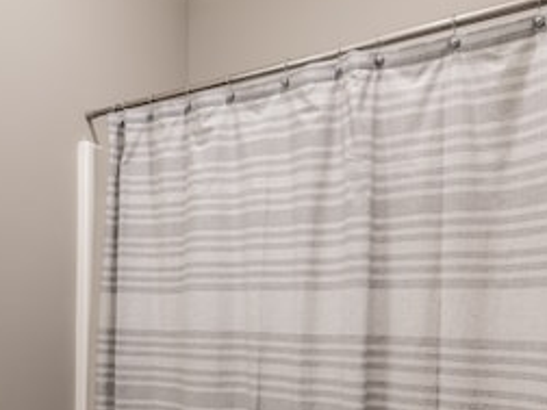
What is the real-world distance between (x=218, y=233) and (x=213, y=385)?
0.42 metres

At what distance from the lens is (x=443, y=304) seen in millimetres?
1397

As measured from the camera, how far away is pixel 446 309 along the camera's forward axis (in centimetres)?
139

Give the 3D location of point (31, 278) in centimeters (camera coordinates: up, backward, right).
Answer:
(-20, -152, -67)

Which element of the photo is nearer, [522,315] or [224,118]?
[522,315]

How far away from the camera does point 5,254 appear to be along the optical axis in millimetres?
1438

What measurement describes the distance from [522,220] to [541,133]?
172mm

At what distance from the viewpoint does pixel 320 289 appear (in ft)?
4.93

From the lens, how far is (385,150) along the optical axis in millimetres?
1514

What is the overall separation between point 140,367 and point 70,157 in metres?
0.68

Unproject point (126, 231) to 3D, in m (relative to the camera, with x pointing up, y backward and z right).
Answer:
(-0.07, -1.74, -0.45)

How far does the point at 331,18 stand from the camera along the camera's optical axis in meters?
2.40

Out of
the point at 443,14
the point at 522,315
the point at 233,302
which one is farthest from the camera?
the point at 443,14

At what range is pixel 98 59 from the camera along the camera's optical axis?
194 cm

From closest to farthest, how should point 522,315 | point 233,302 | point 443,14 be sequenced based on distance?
point 522,315 → point 233,302 → point 443,14

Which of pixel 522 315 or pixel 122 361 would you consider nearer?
pixel 522 315

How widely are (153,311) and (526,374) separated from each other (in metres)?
0.91

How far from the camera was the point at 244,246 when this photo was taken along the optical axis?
161cm

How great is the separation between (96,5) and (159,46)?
1.37 feet

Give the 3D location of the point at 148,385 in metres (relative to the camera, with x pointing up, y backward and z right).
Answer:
(-0.52, -1.63, -0.36)

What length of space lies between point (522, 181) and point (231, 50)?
1.44m

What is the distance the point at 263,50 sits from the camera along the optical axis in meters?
2.47
